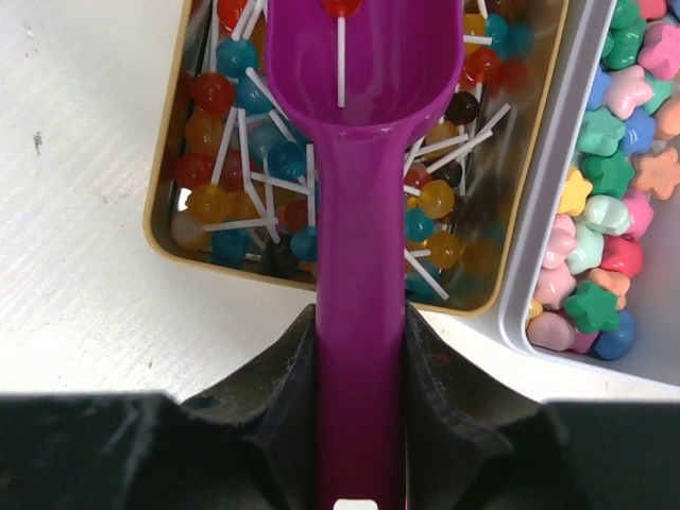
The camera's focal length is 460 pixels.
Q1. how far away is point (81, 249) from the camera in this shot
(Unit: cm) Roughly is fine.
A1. 17

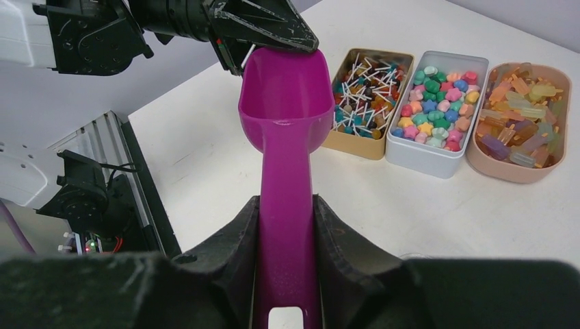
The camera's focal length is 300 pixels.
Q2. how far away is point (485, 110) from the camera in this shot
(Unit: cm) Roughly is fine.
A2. 43

